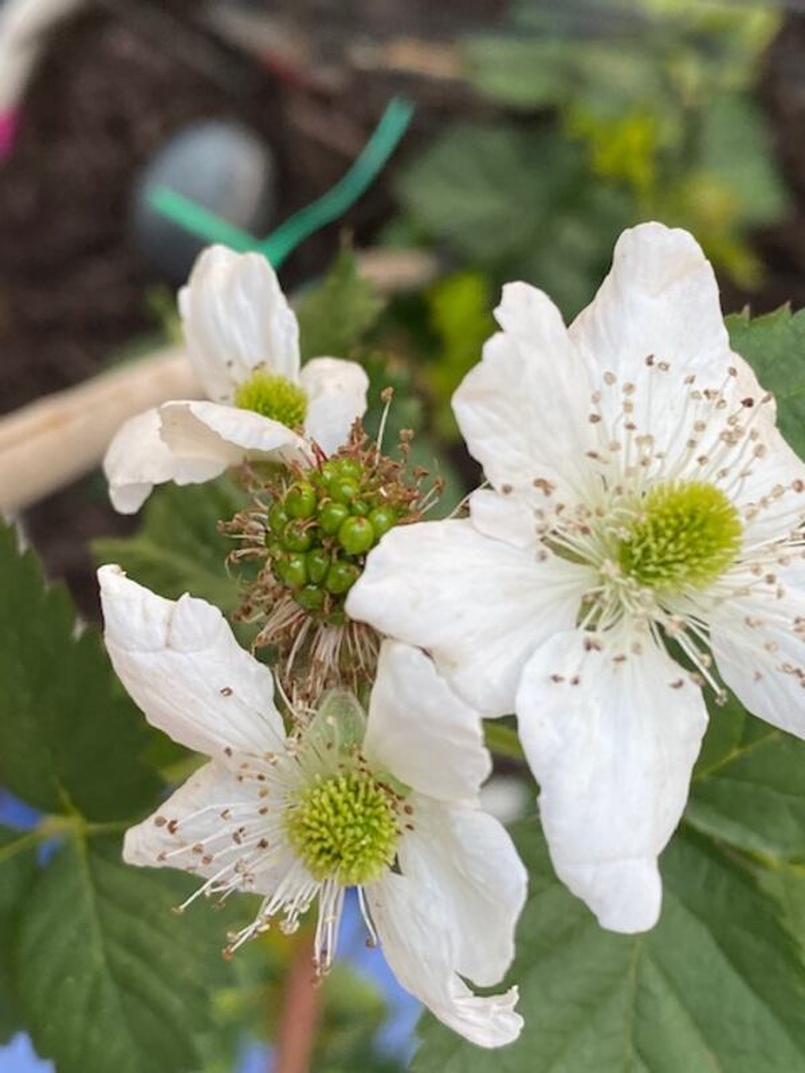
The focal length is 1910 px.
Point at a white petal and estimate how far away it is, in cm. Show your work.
Pixel: (611, 767)
Endpoints: (578, 631), (624, 931)
Size in the image = √((624 - 578)² + (931 - 631)²) = 304 px
Real size ≈ 2.2 cm
Distance from the camera = focal length × real size / size in the image = 1910 × 2.2 / 304 = 13.8 cm
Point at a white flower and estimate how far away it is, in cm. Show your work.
Pixel: (329, 804)
Endpoints: (99, 578), (518, 1017)
Size in the image = √((518 - 99)² + (1017 - 578)²) = 607 px
Real size ≈ 4.4 cm
Distance from the camera = focal length × real size / size in the image = 1910 × 4.4 / 607 = 13.8 cm
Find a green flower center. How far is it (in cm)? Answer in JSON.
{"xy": [680, 537], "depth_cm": 14.6}
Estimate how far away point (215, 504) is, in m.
0.198
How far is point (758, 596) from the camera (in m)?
0.146
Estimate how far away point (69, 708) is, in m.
0.171
